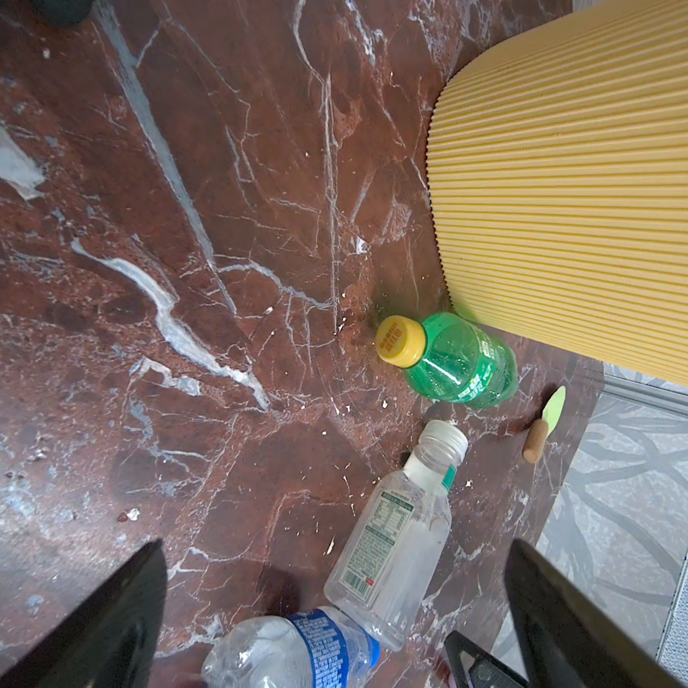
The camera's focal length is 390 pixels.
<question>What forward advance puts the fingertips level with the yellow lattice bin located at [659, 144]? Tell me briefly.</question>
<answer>Still 13.9 cm.</answer>
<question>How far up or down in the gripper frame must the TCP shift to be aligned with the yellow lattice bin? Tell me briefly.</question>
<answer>Should be 8.4 cm up.</answer>
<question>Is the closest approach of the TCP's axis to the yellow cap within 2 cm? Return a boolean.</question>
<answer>false</answer>
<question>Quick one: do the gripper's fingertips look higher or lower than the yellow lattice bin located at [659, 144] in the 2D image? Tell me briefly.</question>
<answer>The gripper's fingertips are lower in the 2D image.</answer>
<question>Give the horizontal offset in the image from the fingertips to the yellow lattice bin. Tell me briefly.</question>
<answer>Probably 15.7 cm right.</answer>
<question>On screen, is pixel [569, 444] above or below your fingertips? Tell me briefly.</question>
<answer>Pixel [569, 444] appears above the fingertips in the image.</answer>
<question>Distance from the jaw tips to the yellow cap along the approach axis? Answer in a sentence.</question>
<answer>That'd be 16.0 cm.</answer>
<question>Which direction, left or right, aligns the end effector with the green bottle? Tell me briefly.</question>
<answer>My answer: right.</answer>
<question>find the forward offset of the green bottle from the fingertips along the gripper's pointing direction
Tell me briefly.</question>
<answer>About 17.1 cm, forward only.</answer>
